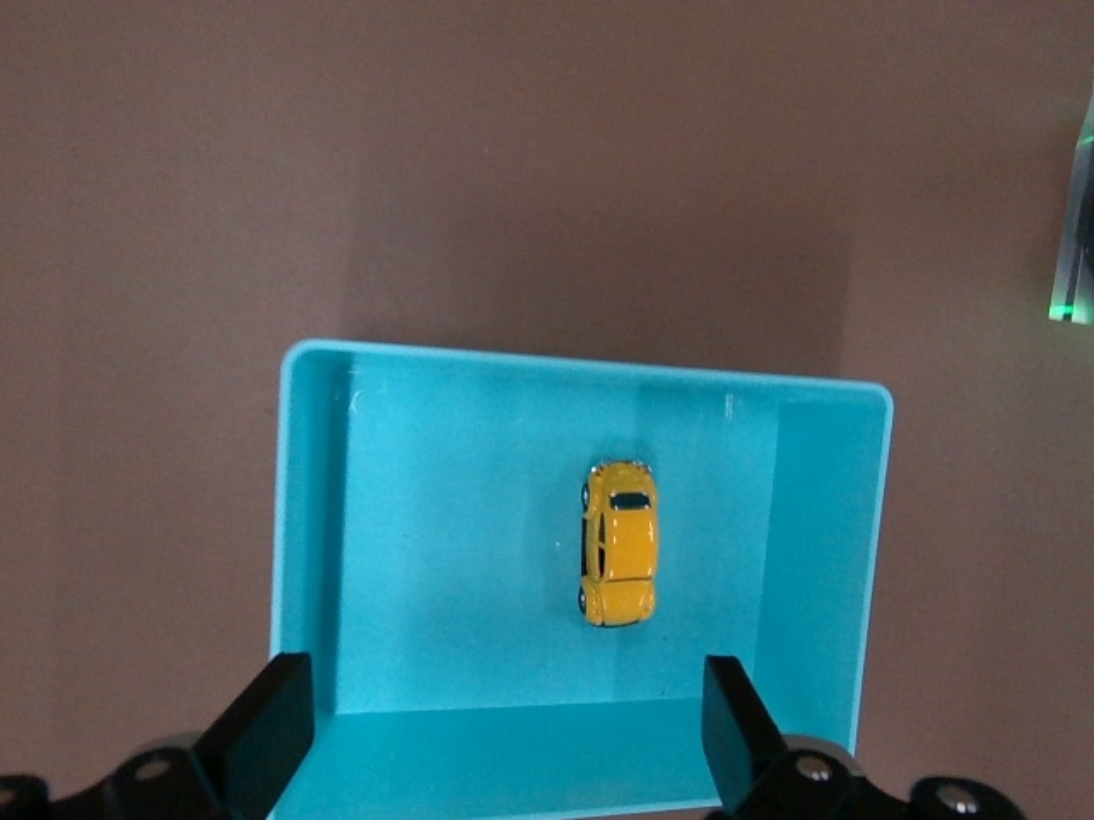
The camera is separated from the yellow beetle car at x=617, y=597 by 39.8 centimetres.
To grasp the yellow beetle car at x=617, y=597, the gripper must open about 4.7 centimetres.
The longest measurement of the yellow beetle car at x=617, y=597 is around 10.0 centimetres.
